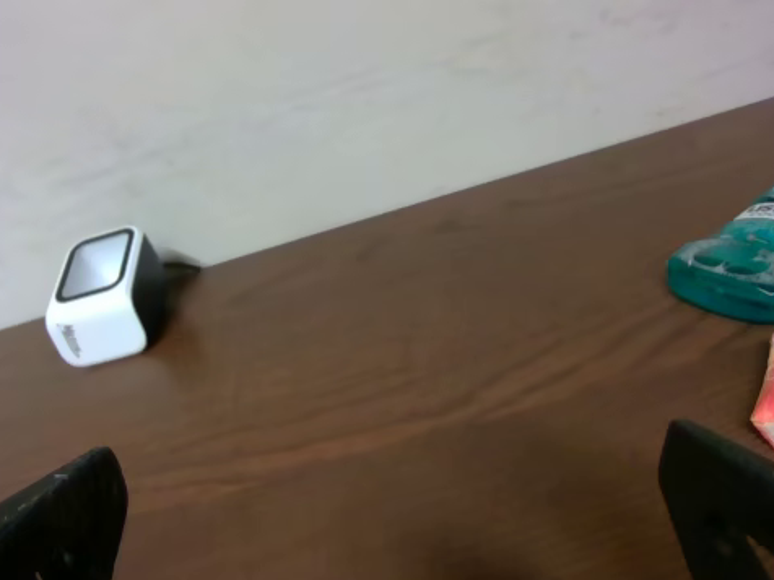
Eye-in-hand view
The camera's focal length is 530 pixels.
width across the scanner: 11 cm
depth reading for the teal mouthwash bottle: 33 cm
camera range to the scanner: 47 cm
